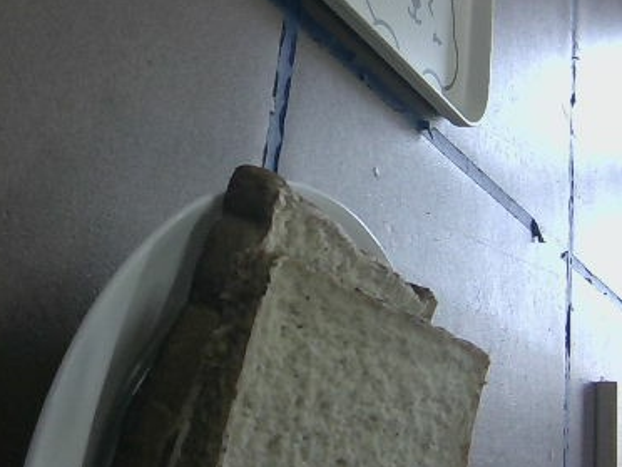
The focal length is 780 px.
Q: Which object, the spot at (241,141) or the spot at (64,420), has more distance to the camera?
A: the spot at (241,141)
